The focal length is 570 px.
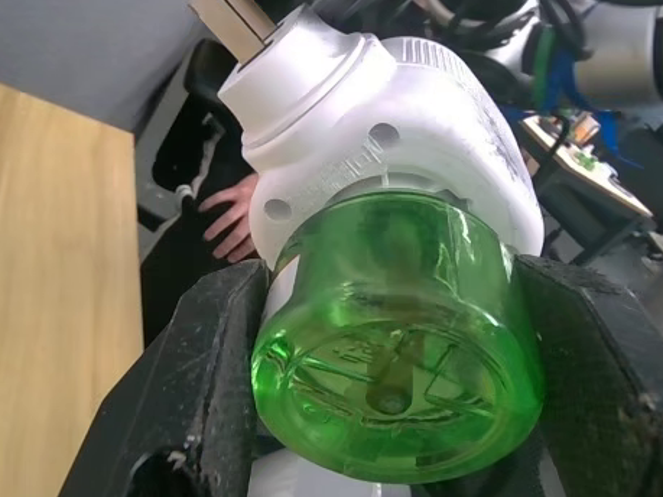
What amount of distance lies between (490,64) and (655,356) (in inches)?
11.28

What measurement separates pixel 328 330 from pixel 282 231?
37mm

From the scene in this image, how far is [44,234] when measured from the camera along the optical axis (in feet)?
1.296

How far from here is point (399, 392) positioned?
3.37 inches

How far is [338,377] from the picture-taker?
0.085m

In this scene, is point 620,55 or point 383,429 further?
point 620,55

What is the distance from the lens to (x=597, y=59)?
12.26 inches

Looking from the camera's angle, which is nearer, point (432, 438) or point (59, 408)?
point (432, 438)

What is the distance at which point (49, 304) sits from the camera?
35.8 centimetres

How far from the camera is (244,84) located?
11.0 centimetres

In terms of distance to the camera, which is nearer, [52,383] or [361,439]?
[361,439]

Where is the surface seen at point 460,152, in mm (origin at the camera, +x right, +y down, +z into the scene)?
(22, -17, 98)

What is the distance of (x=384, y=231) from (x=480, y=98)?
0.042m

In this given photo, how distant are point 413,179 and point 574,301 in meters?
0.038

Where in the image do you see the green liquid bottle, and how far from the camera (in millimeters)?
[393, 354], 82 millimeters

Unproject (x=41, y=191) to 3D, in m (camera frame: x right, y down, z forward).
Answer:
(-0.214, -0.042, 0.423)

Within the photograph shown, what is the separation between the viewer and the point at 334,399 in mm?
88

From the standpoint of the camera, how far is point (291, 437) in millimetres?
91
